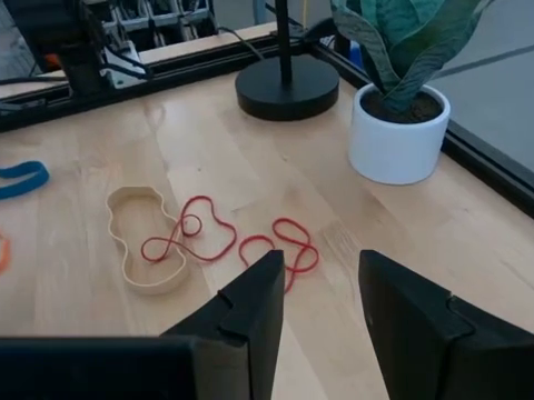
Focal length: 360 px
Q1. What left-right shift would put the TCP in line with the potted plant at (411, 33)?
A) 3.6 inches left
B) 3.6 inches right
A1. B

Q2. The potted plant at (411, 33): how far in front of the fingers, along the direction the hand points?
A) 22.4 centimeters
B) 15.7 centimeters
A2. A

